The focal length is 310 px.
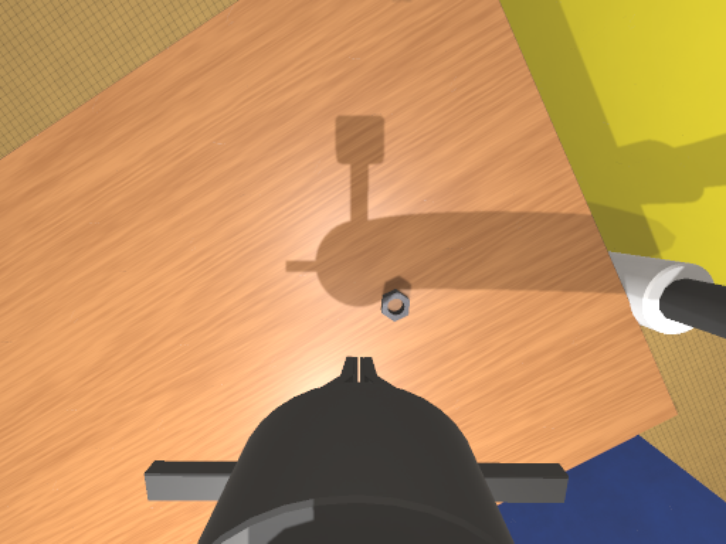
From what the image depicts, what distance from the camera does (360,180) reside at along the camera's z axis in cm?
36.1

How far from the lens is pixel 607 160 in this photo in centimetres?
63.2

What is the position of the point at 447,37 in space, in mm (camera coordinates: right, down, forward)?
(91, -253, 336)

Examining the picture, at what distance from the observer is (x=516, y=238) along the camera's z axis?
1.240 feet

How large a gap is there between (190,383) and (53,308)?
0.185 m

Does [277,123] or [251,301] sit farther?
[251,301]

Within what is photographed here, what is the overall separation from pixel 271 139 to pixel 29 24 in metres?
1.464

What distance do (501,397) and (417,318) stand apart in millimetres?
161

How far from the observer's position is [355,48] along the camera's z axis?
1.103 ft

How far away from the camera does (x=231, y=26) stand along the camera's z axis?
1.080 ft

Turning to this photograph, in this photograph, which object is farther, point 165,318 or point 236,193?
point 165,318

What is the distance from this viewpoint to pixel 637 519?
1.604ft

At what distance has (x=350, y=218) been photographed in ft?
1.209

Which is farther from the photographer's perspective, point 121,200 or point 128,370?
point 128,370

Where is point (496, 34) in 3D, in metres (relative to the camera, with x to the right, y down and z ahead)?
(0.145, -0.257, 0.337)

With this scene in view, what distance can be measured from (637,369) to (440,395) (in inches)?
10.40

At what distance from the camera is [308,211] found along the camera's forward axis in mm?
366
